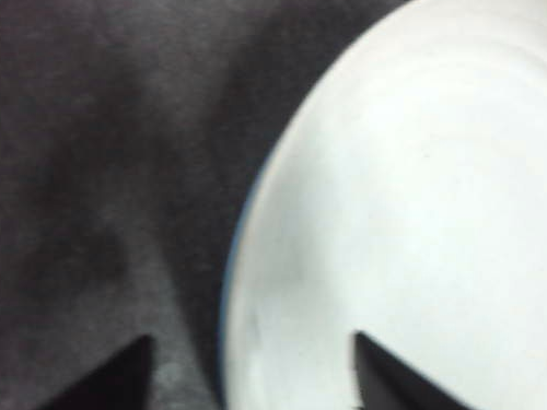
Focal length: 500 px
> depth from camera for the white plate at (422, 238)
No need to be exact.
Estimated at 6 inches.
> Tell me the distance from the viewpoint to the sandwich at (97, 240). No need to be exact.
This photo doesn't show any sandwich.
